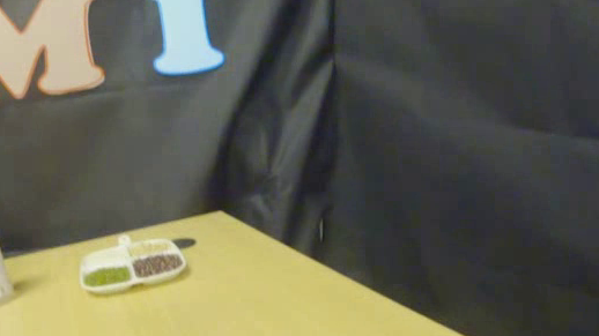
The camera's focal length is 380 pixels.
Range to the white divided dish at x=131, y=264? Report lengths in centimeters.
48.5 centimeters
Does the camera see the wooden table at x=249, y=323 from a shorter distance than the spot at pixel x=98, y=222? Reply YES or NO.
YES
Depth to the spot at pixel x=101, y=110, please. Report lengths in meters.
0.771 meters
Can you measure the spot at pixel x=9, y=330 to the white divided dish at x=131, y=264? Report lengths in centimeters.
21.0 centimeters
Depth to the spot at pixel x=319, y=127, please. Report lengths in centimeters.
103.4 centimeters
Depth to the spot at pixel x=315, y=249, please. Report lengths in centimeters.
107.5 centimeters
